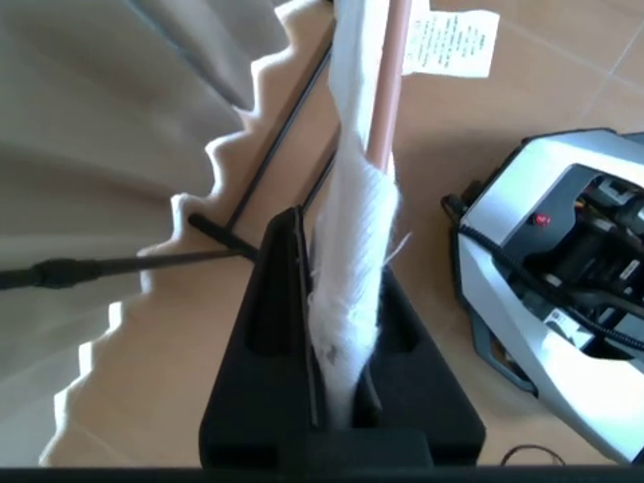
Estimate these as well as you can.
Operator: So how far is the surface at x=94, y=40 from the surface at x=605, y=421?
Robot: About 1154 mm.
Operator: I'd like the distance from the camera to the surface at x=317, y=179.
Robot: Approximately 1231 mm.
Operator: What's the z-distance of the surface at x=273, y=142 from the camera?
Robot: 1248 mm from the camera.
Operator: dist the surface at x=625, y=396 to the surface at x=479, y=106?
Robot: Somewhere around 749 mm.
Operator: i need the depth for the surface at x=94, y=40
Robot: Somewhere near 586 mm.
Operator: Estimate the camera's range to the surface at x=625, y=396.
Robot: It's 936 mm away.
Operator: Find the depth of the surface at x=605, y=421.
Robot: 931 mm from the camera.
